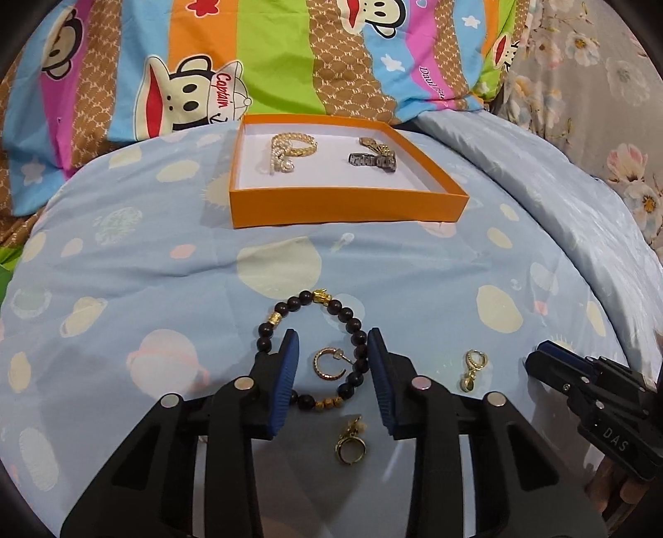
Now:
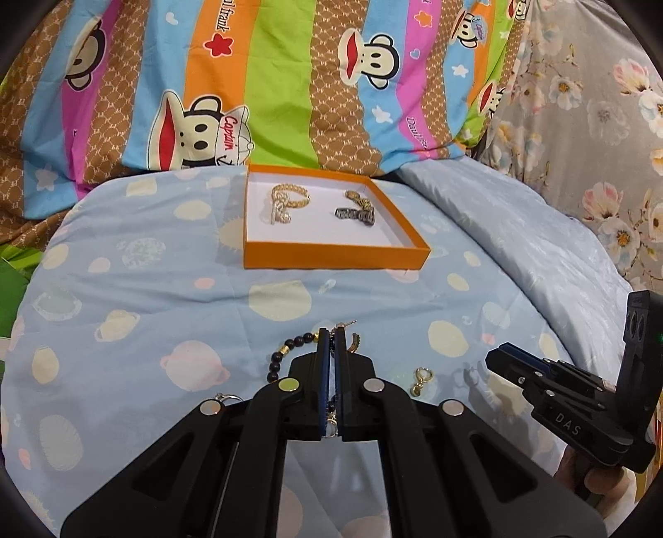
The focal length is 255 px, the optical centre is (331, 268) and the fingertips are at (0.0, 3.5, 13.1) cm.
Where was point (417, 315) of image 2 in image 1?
[460, 279]
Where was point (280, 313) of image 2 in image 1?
[279, 284]
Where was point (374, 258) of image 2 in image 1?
[401, 206]
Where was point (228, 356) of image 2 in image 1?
[208, 349]
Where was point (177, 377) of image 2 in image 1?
[144, 380]
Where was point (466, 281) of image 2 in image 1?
[508, 237]
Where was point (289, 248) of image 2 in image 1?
[291, 195]
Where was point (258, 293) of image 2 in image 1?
[250, 257]
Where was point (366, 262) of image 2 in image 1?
[390, 212]
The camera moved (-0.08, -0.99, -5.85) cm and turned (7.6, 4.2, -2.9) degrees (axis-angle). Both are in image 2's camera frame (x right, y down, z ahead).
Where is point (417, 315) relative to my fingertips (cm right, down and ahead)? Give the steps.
In image 1: (460, 279)
Lens distortion: too large to triangulate
Depth by eye ≈ 23.9 cm
Right of the camera ≈ 8.5 cm
Down from the camera ≈ 4.6 cm
From the fingertips = (right, down, depth) − fingertips = (8.5, 4.6, 23.9) − (0.0, 3.5, 13.1) = (8.5, 1.1, 10.8) cm
Between the fingers? no
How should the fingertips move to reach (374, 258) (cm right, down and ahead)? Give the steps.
In image 1: (401, 206)
Lens distortion: too large to triangulate
Depth by eye ≈ 26.3 cm
Right of the camera = (x − centre x) × depth ÷ focal length = (374 − 331) × 26.3 ÷ 255 = 4.4 cm
Down from the camera = (y − centre y) × depth ÷ focal length = (258 − 268) × 26.3 ÷ 255 = -1.0 cm
From the fingertips = (right, down, depth) − fingertips = (4.4, -1.0, 26.3) − (0.0, 3.5, 13.1) = (4.4, -4.5, 13.2) cm
Between the fingers? no
